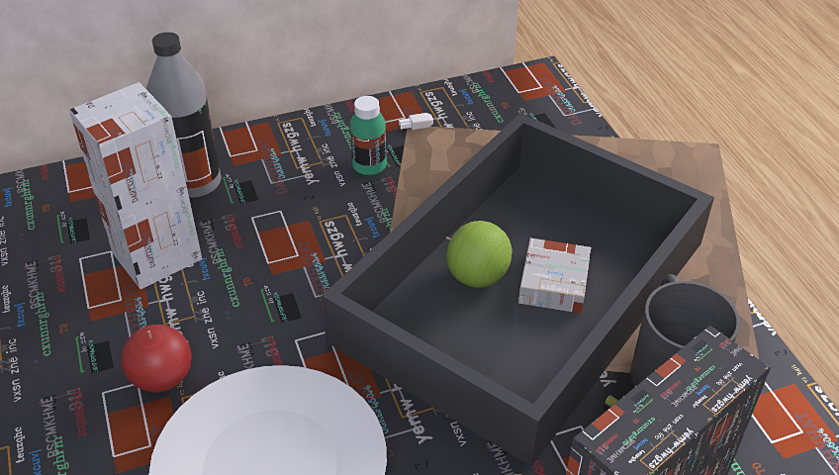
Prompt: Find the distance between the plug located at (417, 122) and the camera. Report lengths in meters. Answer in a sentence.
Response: The depth of the plug located at (417, 122) is 1.33 m.

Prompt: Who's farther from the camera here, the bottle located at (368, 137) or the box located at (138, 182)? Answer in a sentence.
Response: Comparing the bottle located at (368, 137) with the box located at (138, 182), the object at greater depth is the bottle.

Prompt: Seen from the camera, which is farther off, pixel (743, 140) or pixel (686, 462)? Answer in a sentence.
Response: Between pixel (743, 140) and pixel (686, 462), the greater distance from the camera belongs to pixel (743, 140).

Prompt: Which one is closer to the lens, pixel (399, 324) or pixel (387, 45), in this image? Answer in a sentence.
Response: Out of pixel (399, 324) and pixel (387, 45), closest to the camera is pixel (399, 324).

